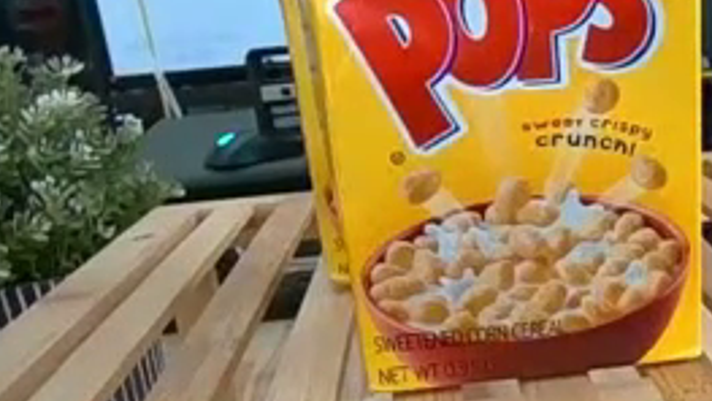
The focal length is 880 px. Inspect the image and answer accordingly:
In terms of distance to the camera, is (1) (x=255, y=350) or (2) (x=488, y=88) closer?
(2) (x=488, y=88)

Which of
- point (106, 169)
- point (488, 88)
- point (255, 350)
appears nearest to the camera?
point (488, 88)

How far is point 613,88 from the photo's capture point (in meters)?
0.166

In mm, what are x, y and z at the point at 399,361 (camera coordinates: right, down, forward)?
(9, 33, 183)

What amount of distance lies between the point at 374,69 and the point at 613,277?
6.2cm

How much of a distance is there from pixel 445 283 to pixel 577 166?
0.116 ft

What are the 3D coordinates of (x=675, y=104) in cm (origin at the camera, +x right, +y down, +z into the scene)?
(6.2, -1.9, 16.5)

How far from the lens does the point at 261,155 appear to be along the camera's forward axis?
117.7cm

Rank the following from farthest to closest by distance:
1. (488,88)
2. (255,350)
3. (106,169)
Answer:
(106,169) > (255,350) > (488,88)

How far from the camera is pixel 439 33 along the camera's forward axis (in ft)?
0.551

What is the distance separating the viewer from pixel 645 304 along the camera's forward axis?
17.5 centimetres

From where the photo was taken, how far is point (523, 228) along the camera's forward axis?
173 mm

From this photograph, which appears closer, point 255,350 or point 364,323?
point 364,323

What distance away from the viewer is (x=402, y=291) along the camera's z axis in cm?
17.9

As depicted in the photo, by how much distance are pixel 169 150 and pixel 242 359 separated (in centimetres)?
117.7

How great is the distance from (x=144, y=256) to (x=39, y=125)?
0.775ft

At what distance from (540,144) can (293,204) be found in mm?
234

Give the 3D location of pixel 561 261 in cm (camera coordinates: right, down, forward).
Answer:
(4.1, 1.2, 17.4)

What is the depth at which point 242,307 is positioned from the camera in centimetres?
26.0

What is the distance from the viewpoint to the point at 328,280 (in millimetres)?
271

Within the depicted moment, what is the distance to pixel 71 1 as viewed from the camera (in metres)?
4.245

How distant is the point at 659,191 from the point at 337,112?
64 mm
